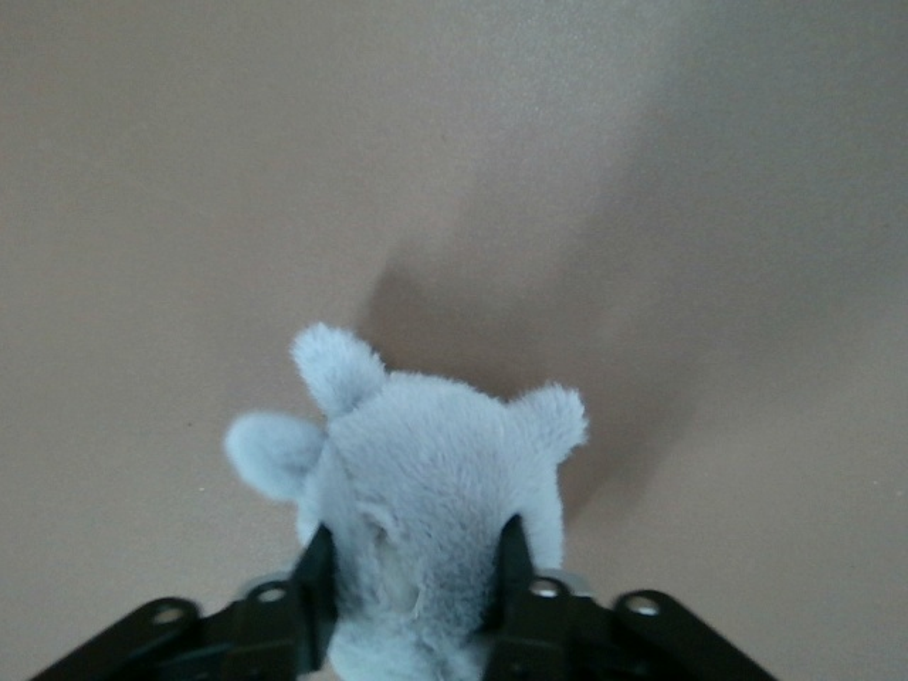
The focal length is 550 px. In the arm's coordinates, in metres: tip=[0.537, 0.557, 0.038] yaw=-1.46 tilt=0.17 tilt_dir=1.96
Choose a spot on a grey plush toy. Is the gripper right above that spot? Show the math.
Grey plush toy: pixel (420, 464)
Where the gripper would land: (421, 542)
Gap right in the picture ≈ 0.004 m
Gap up in the picture ≈ 0.031 m
Picture right, in the arm's axes = (cos(yaw), sin(yaw)) = (cos(-1.46), sin(-1.46)) = (0.111, -0.994)
Picture up, in the arm's axes = (-sin(yaw), cos(yaw)) = (0.994, 0.111)
Move = gap right · picture right + gap up · picture up = 0.004 · (0.111, -0.994) + 0.031 · (0.994, 0.111) = (0.031, -0.001) m
New position = tip + move = (0.537, 0.557) + (0.031, -0.001) = (0.568, 0.556) m
Distance to move = √(0.031² + (-0.001)²) = 0.031 m
Lined up (within 0.02 m)? 0.031 ≥ 0.02, so no
